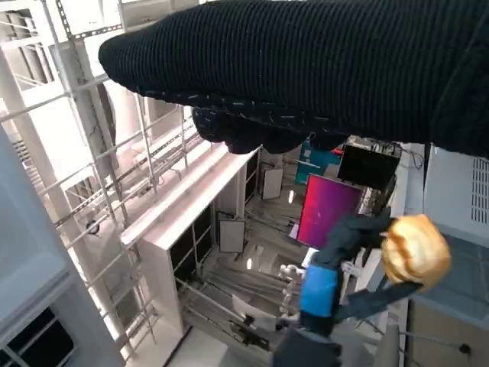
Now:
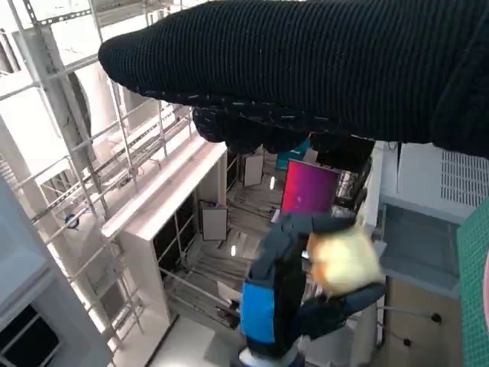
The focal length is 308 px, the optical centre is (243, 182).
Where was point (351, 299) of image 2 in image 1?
moved
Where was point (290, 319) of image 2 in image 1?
moved
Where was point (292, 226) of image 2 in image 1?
moved
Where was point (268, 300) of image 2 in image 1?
moved
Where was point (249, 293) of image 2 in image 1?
moved
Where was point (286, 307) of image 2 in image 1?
moved
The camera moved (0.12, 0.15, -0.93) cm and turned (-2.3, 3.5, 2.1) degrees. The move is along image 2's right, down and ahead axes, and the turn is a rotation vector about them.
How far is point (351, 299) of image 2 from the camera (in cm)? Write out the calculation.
In image 1: it moved, so can't triangulate
Depth ≈ 23.7 cm
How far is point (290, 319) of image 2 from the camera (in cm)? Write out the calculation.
In image 1: it moved, so can't triangulate
Depth ≈ 25.1 cm
